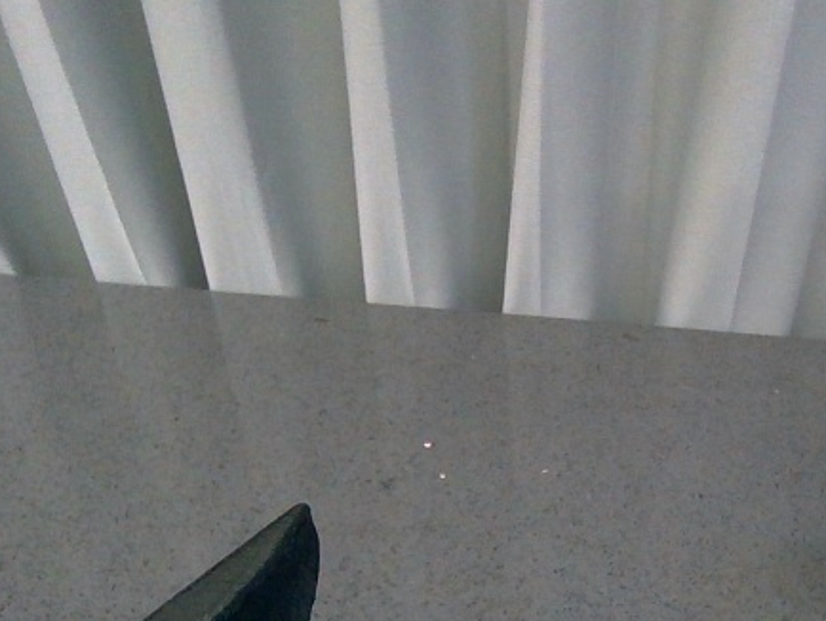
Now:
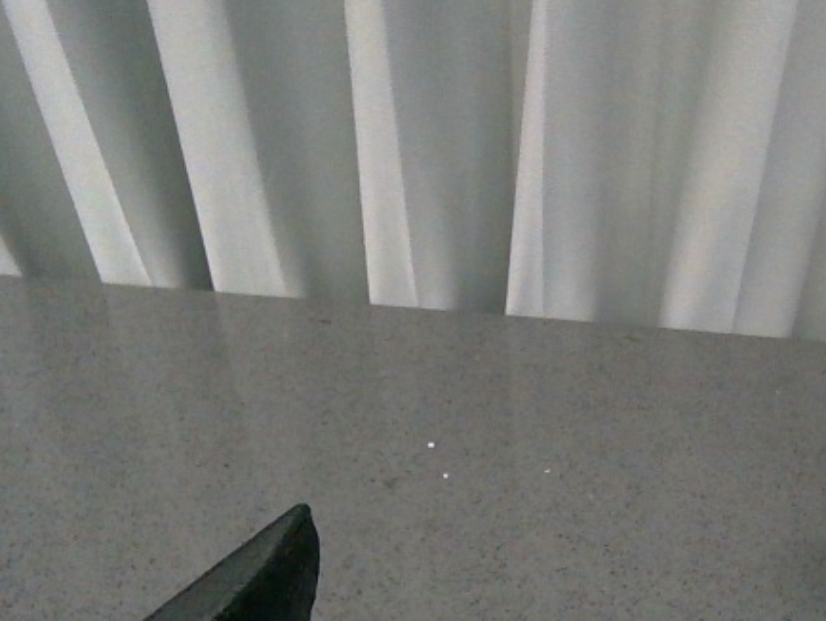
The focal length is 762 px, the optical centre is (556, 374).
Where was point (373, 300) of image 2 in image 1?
[370, 298]
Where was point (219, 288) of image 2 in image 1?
[215, 287]
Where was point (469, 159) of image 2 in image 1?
[465, 157]
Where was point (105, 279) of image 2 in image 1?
[100, 277]
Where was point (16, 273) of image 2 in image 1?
[10, 272]
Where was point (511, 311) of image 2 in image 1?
[508, 310]
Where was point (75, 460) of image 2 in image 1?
[69, 461]
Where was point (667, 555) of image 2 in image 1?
[665, 555]
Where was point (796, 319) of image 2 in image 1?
[795, 317]
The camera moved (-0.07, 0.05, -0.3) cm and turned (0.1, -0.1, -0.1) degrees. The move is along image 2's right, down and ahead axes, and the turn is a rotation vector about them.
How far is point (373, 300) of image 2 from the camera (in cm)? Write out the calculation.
Same point in image 1: (370, 298)
Lens distortion: small
Corrected for the turn = (370, 298) rotated by (-0.1, 0.1, 0.1) degrees = (372, 299)
Parallax in x = 372 - 373 = -1 px, too small to triangulate
Depth ≈ 73.1 cm
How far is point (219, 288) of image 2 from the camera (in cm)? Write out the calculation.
Same point in image 1: (215, 287)
Lens distortion: small
Corrected for the turn = (215, 287) rotated by (-0.1, 0.1, 0.1) degrees = (217, 288)
Parallax in x = 217 - 219 = -2 px, too small to triangulate
Depth ≈ 74.4 cm
